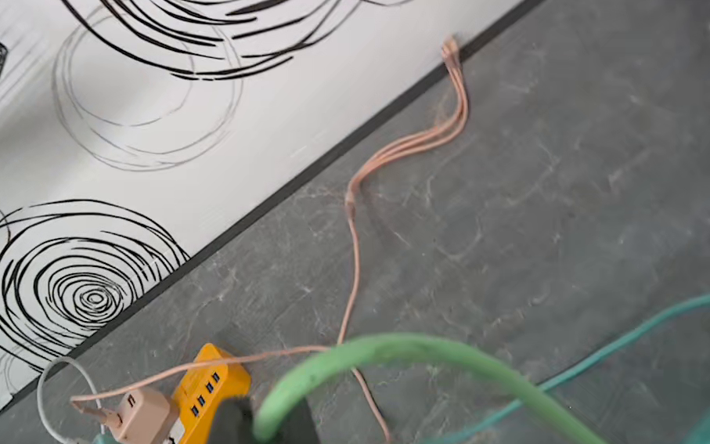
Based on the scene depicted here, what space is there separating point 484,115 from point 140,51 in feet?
1.083

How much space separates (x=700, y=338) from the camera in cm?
34.1

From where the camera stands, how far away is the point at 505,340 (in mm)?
395

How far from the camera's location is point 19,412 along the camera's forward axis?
2.289 ft

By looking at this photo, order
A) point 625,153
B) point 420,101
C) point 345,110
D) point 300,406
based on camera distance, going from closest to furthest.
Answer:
point 300,406, point 625,153, point 420,101, point 345,110

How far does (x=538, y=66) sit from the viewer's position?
474 mm

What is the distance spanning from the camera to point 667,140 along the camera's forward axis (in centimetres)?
39.2

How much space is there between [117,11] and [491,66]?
14.00 inches

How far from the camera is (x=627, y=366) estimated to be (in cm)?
35.3

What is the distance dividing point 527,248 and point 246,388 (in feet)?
0.867

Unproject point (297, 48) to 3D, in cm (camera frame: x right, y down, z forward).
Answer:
(-6.0, -16.6, 51.5)

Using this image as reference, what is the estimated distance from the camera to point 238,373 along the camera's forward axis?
1.600 feet

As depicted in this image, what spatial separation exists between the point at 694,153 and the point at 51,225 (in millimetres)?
623

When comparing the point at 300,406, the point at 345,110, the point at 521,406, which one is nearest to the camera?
the point at 300,406

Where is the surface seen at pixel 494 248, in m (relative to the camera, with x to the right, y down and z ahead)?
(0.099, 0.014, 0.427)

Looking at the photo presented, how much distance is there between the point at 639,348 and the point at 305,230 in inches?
11.43

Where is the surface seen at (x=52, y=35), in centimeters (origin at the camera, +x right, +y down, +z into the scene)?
(-28.8, -16.4, 43.9)

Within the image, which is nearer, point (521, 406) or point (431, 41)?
point (521, 406)

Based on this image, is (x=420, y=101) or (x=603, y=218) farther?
(x=420, y=101)

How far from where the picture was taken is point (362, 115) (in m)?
0.590

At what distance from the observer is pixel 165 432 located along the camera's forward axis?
0.478 metres

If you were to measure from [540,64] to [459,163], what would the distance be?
10.7 cm

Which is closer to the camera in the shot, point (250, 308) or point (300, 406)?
point (300, 406)
